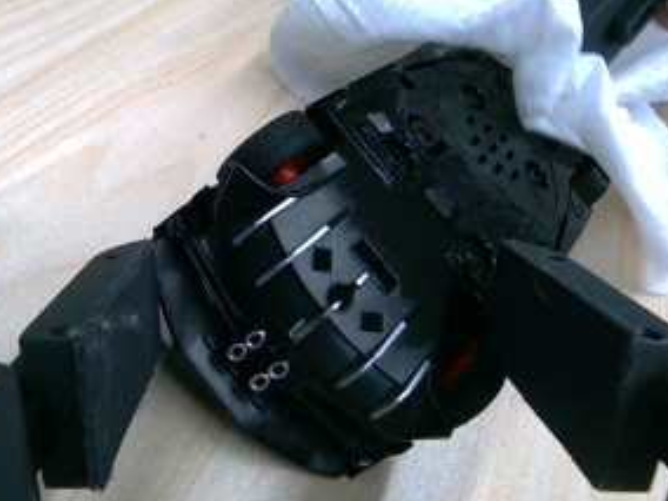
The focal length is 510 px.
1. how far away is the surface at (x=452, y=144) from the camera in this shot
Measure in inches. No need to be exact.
Approximately 4 inches.
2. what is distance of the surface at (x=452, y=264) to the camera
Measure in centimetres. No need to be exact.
The depth is 10 centimetres.
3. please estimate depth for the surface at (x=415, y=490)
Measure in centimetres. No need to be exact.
About 11 centimetres from the camera.
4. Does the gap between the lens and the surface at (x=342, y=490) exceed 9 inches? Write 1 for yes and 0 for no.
0
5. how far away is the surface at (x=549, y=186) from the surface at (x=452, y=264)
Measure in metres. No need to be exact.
Somewhere around 0.05 metres.
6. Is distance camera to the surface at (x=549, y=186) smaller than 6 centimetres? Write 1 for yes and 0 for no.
0
